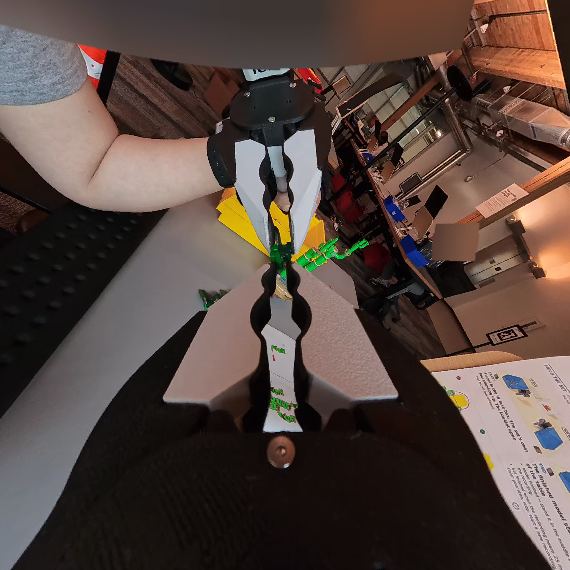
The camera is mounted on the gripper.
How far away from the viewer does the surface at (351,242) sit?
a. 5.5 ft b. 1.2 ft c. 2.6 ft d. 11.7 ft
d.
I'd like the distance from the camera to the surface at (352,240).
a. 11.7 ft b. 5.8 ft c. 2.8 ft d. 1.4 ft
a.
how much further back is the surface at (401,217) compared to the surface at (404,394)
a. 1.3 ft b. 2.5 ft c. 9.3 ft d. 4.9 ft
c.
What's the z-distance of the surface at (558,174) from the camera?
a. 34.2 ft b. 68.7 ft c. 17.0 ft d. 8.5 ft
d.
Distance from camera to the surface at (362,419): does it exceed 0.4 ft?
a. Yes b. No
b.
